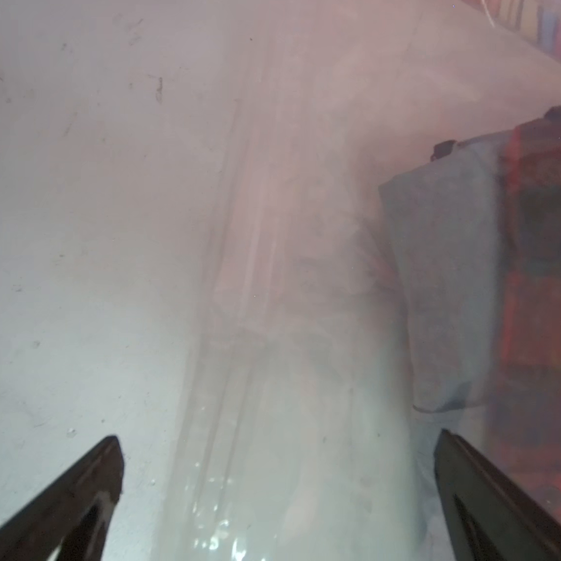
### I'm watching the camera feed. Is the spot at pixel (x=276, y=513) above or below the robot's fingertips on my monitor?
Below.

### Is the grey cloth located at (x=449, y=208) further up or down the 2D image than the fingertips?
Up.

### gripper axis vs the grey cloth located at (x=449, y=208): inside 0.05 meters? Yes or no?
No.

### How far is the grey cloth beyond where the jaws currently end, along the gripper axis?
0.104 meters.

